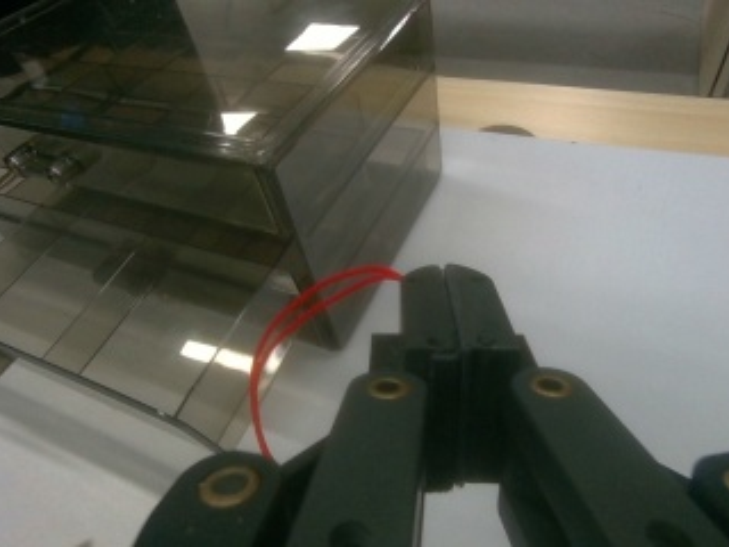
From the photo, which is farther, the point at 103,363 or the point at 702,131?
the point at 702,131

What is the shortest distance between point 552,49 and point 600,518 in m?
1.86

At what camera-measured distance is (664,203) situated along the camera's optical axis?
0.821ft

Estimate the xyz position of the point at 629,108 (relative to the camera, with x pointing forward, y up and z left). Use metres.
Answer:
(0.340, 0.118, -0.190)

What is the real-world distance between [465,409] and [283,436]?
0.469 feet

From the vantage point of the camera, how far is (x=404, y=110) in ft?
0.73

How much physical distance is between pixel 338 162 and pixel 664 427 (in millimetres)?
158

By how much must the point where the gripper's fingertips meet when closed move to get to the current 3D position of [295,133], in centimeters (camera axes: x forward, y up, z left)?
(4.5, 5.0, 3.8)

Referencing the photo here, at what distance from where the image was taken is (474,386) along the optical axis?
0.258 feet

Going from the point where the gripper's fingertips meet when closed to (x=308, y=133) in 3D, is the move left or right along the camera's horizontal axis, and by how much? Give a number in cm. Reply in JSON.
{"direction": "left", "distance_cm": 3.4}

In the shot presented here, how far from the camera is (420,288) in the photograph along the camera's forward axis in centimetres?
10.2

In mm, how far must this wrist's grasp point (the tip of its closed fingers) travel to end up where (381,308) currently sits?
128

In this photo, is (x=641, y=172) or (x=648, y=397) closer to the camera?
(x=648, y=397)

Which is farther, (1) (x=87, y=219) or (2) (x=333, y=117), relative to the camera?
(1) (x=87, y=219)

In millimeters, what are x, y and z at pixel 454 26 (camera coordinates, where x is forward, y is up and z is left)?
(1829, 927, -339)

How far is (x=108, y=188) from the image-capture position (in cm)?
20.7

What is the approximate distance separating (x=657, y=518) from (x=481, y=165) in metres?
0.27

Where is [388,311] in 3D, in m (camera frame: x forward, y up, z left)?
(0.237, -0.018, -0.012)

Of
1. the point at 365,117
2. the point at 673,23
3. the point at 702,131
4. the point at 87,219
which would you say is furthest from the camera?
the point at 673,23

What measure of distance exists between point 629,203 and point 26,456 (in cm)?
31.1

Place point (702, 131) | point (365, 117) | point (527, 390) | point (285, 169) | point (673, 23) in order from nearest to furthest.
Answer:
point (527, 390) < point (285, 169) < point (365, 117) < point (702, 131) < point (673, 23)

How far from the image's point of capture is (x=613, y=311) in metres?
0.22

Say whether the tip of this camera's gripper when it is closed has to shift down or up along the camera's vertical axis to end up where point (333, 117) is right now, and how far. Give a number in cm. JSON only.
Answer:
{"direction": "up", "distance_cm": 6.0}

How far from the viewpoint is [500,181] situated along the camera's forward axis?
28.2 centimetres

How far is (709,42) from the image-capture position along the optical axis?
4.568 ft

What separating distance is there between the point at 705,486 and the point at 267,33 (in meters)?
0.25

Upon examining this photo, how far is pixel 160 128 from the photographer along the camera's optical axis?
173mm
